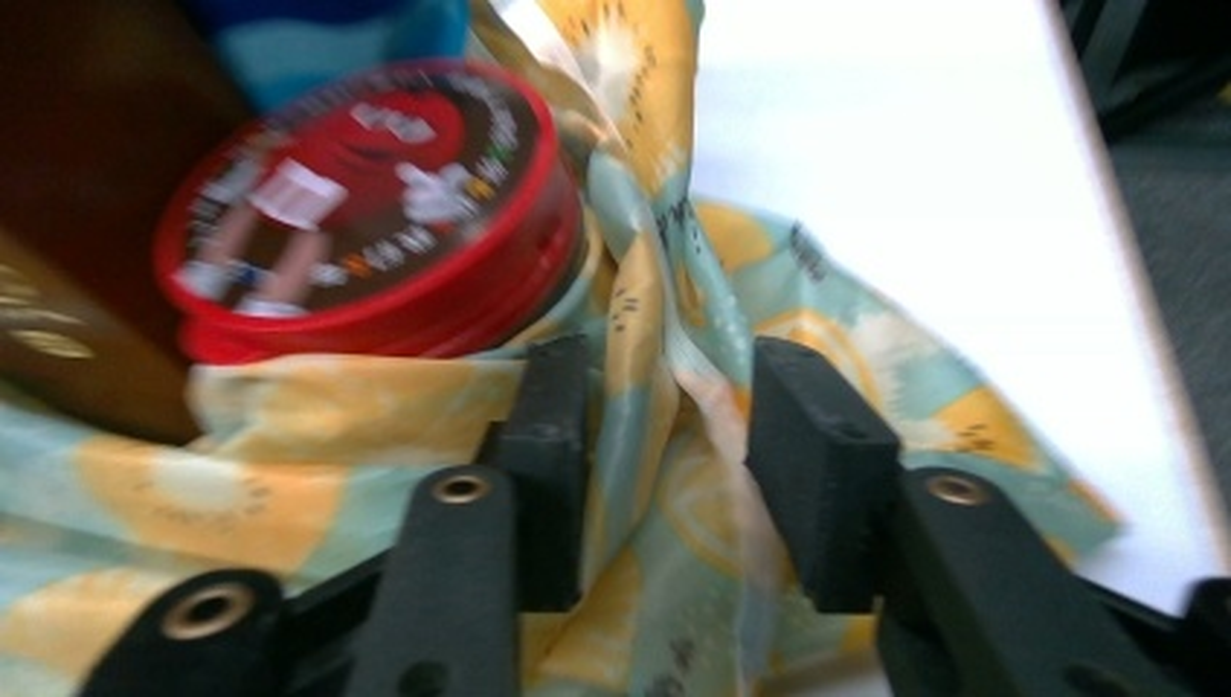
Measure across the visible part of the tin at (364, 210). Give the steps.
True span ≈ 6.9 cm
Edges: (165, 218), (580, 202)
Apparent span = √((580 - 165)² + (218 - 202)²) = 415 px
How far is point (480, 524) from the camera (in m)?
0.061
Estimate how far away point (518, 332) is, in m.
0.085
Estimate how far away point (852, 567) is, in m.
0.074
